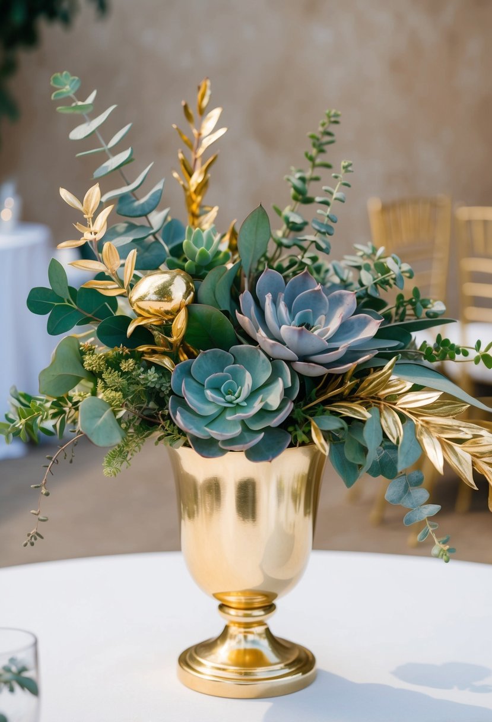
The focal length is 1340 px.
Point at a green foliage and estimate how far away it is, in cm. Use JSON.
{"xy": [114, 167], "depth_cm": 107.4}
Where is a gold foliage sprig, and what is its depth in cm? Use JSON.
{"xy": [196, 160], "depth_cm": 118.4}
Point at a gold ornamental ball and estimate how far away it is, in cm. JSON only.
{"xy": [162, 294], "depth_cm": 101.4}
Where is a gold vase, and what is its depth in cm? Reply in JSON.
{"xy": [247, 564], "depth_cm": 108.5}
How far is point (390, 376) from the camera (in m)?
1.016
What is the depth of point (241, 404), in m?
0.991
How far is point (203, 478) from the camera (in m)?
1.079
